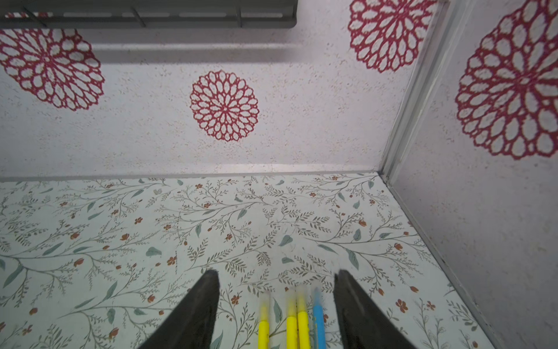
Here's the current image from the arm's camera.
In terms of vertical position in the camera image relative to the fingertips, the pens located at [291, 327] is further down.
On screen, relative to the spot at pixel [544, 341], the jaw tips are higher.
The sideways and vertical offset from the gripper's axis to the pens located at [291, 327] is 19 millimeters to the right and 222 millimeters down.
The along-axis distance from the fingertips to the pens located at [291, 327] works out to 93 millimeters.
